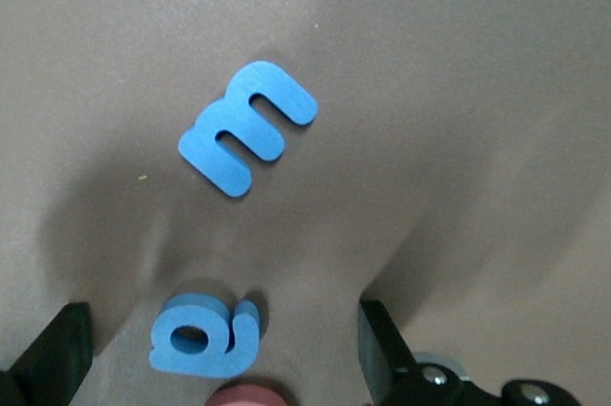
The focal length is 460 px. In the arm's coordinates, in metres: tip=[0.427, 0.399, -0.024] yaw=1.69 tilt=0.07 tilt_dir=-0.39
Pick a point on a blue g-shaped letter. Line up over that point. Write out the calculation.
Blue g-shaped letter: at (207, 335)
Where the gripper would land: (225, 307)
Offset right in the image: about -0.004 m
Offset up in the image: about 0.001 m
Image right, in the arm's axes = (cos(yaw), sin(yaw)) = (cos(1.69), sin(1.69)) = (-0.119, 0.993)
Image up, in the arm's axes = (-sin(yaw), cos(yaw)) = (-0.993, -0.119)
Move = offset right * image right + offset up * image up = -0.004 * (-0.119, 0.993) + 0.001 * (-0.993, -0.119) = (-0.001, -0.004) m
Goal = tip + move = (0.427, 0.399) + (-0.001, -0.004) = (0.426, 0.395) m
Distance to move = sqrt((-0.001)^2 + (-0.004)^2) = 0.004 m
Lined up to begin with (within 0.02 m)? 0.004 < 0.02, so yes
